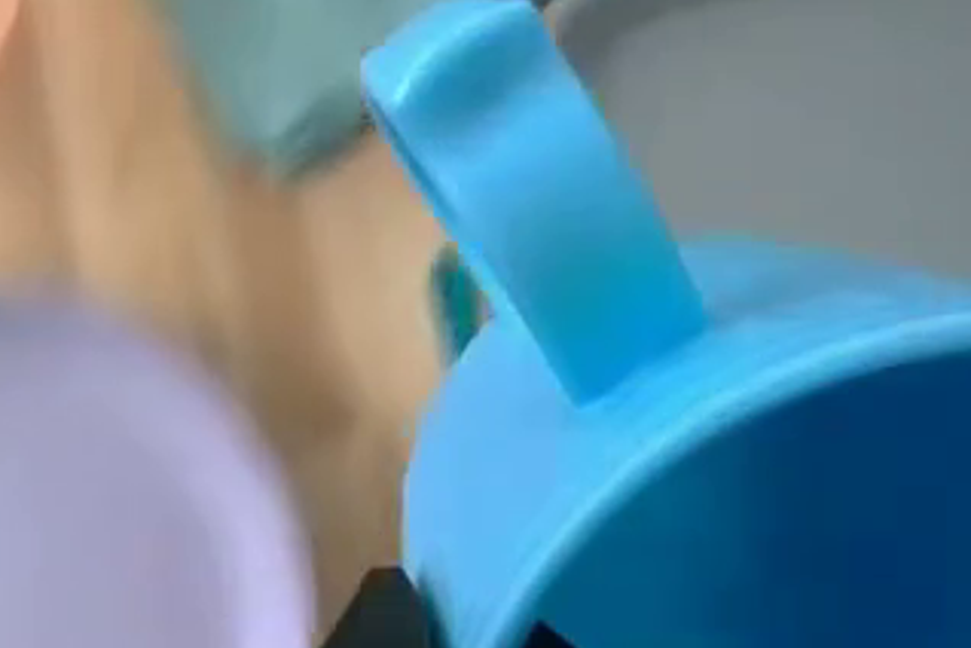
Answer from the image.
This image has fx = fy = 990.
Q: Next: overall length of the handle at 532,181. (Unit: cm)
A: 3.3
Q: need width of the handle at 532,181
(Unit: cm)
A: 1.4
